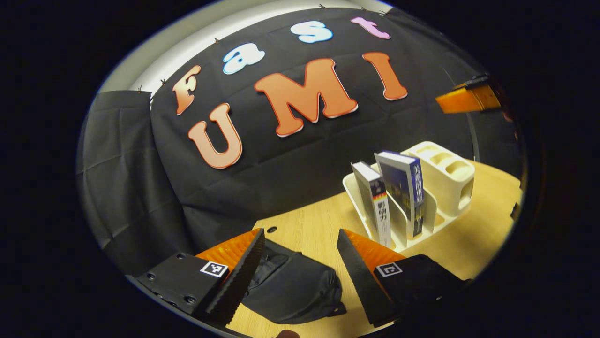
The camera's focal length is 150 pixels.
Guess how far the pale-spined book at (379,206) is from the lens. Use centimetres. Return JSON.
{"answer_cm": 26.5}
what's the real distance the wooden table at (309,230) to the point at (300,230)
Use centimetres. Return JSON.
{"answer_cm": 4.7}
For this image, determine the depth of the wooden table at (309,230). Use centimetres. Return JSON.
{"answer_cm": 56.9}
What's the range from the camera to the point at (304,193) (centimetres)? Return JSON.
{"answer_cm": 75.1}
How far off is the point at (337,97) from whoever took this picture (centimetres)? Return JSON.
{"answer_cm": 54.1}
